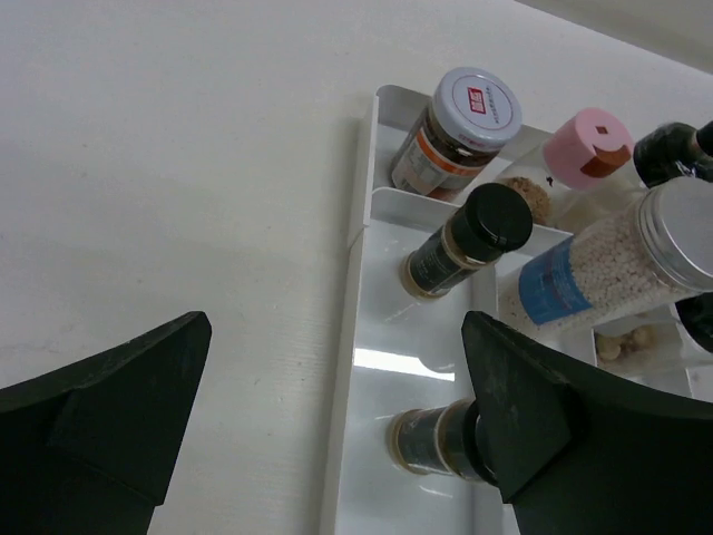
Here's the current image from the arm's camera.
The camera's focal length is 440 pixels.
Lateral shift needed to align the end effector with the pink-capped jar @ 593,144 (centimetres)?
16.5 centimetres to the right to line up with the pink-capped jar @ 593,144.

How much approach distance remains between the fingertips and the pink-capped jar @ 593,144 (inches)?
Still 6.4 inches.

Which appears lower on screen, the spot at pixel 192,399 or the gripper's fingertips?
The spot at pixel 192,399 is lower in the image.

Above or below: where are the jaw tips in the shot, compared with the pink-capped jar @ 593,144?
The jaw tips appear below the pink-capped jar @ 593,144 in the shot.

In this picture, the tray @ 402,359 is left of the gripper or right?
Right, I think.

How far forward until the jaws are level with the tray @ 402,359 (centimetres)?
Approximately 6.5 centimetres.

